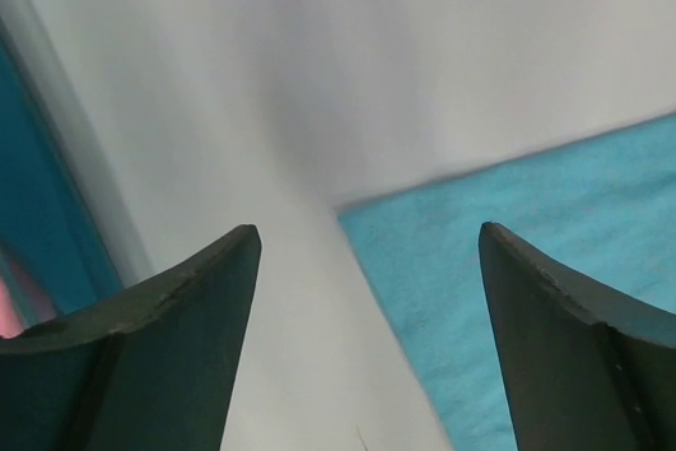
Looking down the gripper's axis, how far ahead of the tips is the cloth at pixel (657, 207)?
About 3.1cm along the axis.
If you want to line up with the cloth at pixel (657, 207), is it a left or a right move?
I'd say right.
